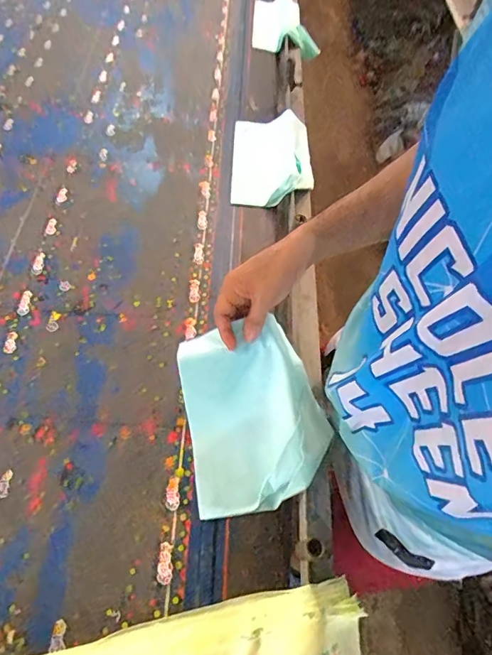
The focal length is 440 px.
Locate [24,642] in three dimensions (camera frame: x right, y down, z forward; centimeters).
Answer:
(-22.8, 32.5, 45.9)

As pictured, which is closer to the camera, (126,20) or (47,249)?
(47,249)

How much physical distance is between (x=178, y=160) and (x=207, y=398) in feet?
1.739

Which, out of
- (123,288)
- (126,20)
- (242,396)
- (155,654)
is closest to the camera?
(155,654)

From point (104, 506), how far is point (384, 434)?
340 mm

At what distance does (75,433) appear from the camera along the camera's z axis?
1.890 ft

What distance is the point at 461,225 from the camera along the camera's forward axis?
0.269 m

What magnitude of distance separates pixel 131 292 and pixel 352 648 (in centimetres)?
53.9

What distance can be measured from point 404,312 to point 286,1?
1289 millimetres

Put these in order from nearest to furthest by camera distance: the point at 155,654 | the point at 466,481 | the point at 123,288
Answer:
the point at 466,481 → the point at 155,654 → the point at 123,288

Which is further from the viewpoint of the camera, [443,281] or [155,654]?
[155,654]

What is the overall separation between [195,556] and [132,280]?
1.347ft

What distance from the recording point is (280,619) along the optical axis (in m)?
0.454

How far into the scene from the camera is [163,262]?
28.77 inches

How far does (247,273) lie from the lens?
0.534m

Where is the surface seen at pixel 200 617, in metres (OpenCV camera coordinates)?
(-0.049, 0.308, 0.472)

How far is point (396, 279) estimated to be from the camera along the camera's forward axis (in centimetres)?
35.4

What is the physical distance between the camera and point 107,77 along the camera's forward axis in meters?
1.018

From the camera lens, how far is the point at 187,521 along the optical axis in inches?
20.72

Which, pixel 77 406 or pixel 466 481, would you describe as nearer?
pixel 466 481

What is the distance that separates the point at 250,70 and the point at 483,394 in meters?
1.064

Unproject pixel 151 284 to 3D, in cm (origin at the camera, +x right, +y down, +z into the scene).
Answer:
(-15.1, -6.8, 70.8)

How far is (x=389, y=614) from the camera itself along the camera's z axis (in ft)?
4.281
